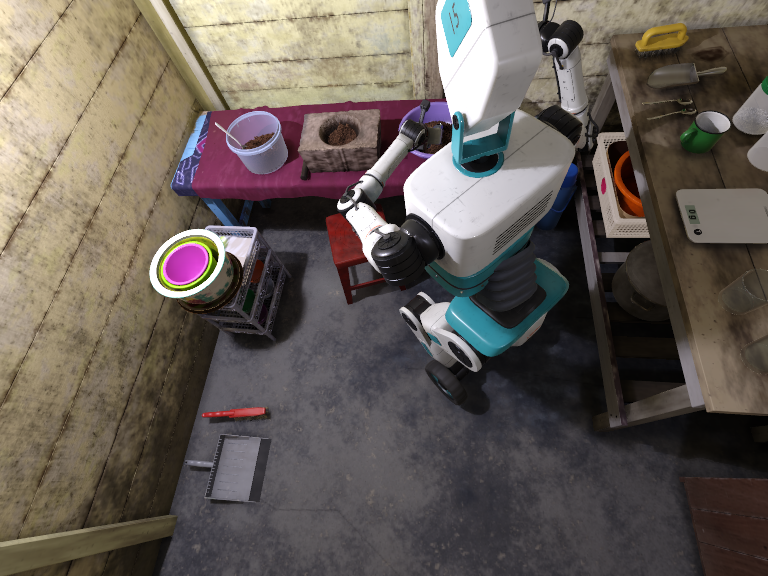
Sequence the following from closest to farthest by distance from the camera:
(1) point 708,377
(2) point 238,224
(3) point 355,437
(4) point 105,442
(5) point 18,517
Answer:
(1) point 708,377, (5) point 18,517, (4) point 105,442, (3) point 355,437, (2) point 238,224

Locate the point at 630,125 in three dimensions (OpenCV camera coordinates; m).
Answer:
(0.799, -0.527, 1.245)

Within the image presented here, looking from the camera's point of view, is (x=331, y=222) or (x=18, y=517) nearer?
(x=18, y=517)

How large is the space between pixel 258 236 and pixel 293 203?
0.63 metres

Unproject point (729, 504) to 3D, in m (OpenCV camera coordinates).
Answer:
(1.042, 0.653, 1.158)

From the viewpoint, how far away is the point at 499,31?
50.1 cm

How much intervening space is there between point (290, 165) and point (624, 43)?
4.189ft

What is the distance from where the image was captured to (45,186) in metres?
1.06

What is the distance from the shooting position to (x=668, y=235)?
1.01 meters

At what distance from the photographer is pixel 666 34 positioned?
50.75 inches

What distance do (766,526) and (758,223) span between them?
31.76 inches

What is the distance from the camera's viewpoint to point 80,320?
3.859ft

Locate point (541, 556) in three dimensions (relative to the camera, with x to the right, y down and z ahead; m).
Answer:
(0.567, 0.966, 1.382)

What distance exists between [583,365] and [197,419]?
5.668 feet

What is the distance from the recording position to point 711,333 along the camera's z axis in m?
0.90

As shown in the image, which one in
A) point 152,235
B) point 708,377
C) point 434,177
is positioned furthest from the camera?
point 152,235

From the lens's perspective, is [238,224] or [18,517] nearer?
[18,517]

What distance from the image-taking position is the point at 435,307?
1293 mm

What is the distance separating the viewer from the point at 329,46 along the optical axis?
1.47m

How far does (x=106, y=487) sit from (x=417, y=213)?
138.6 cm

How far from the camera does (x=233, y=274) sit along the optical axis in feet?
5.00

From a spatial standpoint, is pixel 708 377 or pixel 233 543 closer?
pixel 708 377

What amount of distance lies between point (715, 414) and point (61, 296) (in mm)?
2321
